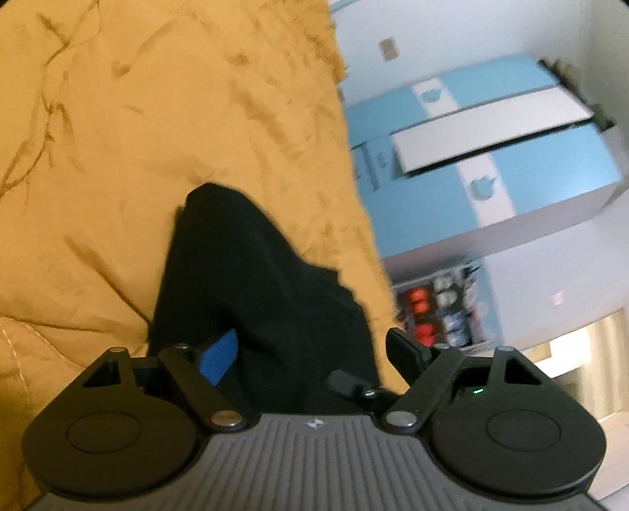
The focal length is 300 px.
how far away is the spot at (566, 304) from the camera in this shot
Looks like 136.8 cm.

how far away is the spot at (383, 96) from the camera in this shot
Looks like 195.7 cm.

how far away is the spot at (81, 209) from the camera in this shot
Looks like 11.0 cm.

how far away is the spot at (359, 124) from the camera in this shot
Looks like 197.0 cm.

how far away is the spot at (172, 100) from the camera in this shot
Looks like 17.8 cm.

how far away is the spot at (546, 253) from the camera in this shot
Looks like 151.3 cm.

